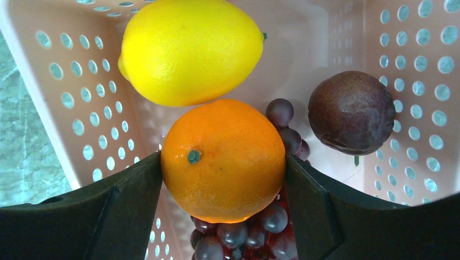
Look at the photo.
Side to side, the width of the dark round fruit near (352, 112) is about 5.5 cm.
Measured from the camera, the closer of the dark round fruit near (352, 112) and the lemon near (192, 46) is the lemon.
